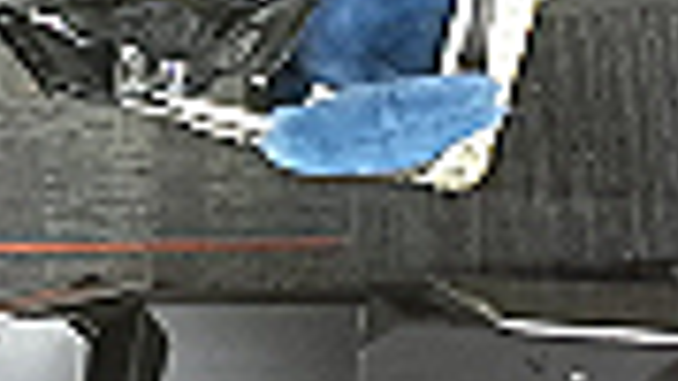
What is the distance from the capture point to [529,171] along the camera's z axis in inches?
23.84

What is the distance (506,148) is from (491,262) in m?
0.10

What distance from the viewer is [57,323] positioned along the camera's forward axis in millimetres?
448

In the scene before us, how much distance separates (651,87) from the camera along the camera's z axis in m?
0.58

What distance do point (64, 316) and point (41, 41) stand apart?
0.735 feet

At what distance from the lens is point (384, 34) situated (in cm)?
53.4

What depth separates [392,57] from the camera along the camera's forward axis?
0.54 m

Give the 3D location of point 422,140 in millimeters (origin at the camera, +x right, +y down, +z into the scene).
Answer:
(51, -31, 422)

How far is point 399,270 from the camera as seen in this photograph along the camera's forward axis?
25.30 inches

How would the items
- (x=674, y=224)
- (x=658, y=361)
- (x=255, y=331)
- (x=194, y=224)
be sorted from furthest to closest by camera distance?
(x=194, y=224) → (x=674, y=224) → (x=255, y=331) → (x=658, y=361)

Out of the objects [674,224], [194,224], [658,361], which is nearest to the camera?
[658,361]

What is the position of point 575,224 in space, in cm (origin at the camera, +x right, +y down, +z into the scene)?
(19.6, 2.8, 59.1)

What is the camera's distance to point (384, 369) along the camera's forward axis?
0.36m

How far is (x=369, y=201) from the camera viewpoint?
2.141ft

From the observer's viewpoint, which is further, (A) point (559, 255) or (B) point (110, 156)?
(B) point (110, 156)

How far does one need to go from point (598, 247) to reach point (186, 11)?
1.265ft

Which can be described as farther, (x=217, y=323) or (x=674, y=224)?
(x=674, y=224)

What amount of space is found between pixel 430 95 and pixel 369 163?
59 mm

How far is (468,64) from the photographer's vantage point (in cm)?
45.7

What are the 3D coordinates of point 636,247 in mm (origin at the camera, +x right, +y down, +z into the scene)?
(238, 45, 575)

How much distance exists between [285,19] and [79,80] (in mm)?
213

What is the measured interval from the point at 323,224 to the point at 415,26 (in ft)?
0.74

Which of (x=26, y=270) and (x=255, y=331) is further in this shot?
(x=26, y=270)
